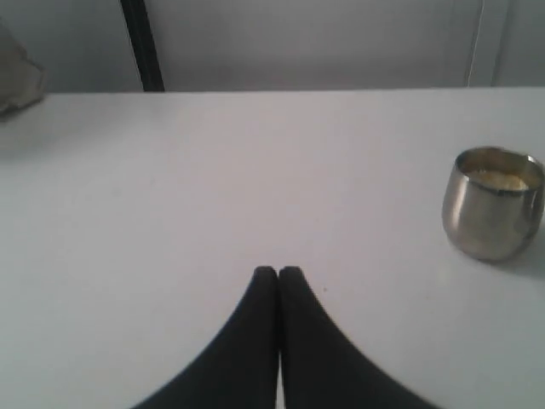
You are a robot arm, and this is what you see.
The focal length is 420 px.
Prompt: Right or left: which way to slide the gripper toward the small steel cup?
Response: Right, I think.

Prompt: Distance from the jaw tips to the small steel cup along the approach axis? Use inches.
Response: 7.5 inches from the fingertips.

